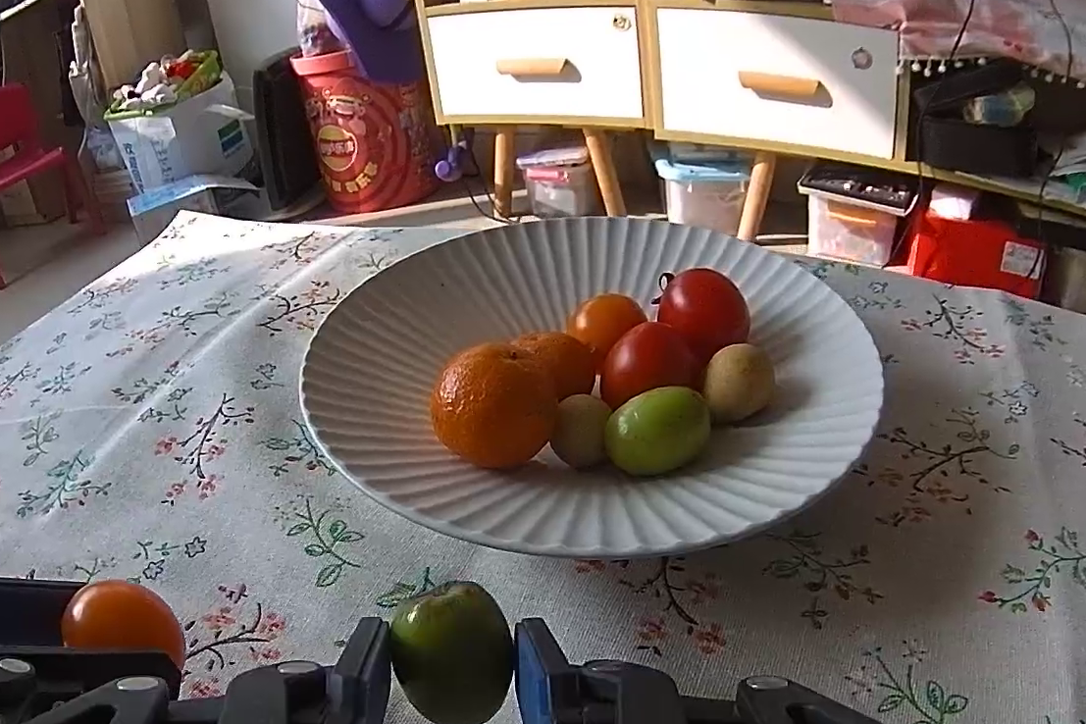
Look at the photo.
If a plate must go to the left of both the green fruit located at <660, 430> and the large orange located at <491, 403> in the image, which one must it go beside, the green fruit located at <660, 430> or the large orange located at <491, 403>?
A. the large orange
B. the green fruit
Answer: A.
Which way should a wrist camera swing, left or right, to re-center its view from the large orange located at <491, 403> to the green fruit located at <660, 430>?
A. left
B. right
Answer: B.
